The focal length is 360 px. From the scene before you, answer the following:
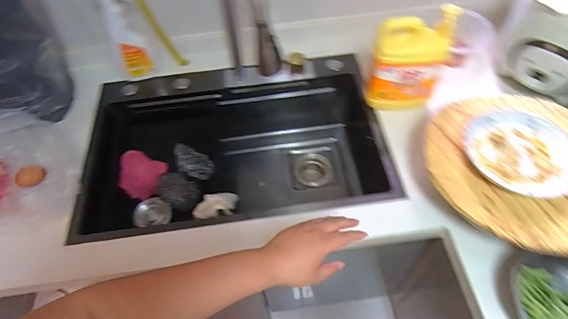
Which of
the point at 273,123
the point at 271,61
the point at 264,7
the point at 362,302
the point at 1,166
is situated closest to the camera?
the point at 264,7

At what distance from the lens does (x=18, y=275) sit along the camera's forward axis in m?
0.685

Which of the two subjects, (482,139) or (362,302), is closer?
(482,139)

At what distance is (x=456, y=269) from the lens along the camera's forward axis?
26.46 inches

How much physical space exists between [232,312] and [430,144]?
0.849 m

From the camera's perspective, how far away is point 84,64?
3.204 feet

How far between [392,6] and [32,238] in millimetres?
1002

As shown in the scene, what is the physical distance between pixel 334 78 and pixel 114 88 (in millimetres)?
576

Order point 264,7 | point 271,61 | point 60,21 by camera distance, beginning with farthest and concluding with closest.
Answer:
point 60,21, point 271,61, point 264,7

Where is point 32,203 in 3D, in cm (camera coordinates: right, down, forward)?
(-51.6, 8.9, 75.0)

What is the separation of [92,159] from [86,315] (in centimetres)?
62.6

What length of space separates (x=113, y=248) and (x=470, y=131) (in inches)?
27.86

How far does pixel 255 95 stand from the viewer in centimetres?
96.4

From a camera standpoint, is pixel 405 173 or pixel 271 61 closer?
pixel 271 61

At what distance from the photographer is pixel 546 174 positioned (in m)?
0.615

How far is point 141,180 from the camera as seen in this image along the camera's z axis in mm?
883

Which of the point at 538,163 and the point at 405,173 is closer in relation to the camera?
the point at 538,163

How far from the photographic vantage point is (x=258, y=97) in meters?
0.970

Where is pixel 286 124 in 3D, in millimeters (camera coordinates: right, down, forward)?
(8, -101, 1058)

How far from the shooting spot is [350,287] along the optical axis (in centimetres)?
145.4

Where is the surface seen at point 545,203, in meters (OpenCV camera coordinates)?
(0.435, 0.072, 0.600)

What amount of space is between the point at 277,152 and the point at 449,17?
0.563 metres

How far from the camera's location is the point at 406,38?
721 mm
